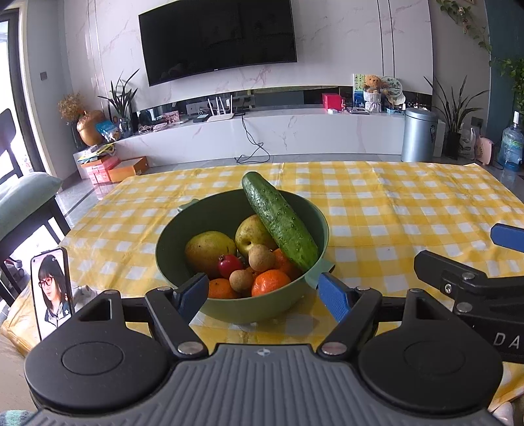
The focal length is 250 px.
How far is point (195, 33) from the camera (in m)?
1.431
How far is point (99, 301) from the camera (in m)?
0.079
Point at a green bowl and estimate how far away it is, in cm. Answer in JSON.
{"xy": [221, 212], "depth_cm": 35.5}
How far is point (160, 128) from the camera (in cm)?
179.9
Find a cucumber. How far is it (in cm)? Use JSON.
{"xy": [288, 231], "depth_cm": 26.7}
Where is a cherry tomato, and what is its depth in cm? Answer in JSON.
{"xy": [228, 263], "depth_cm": 27.5}
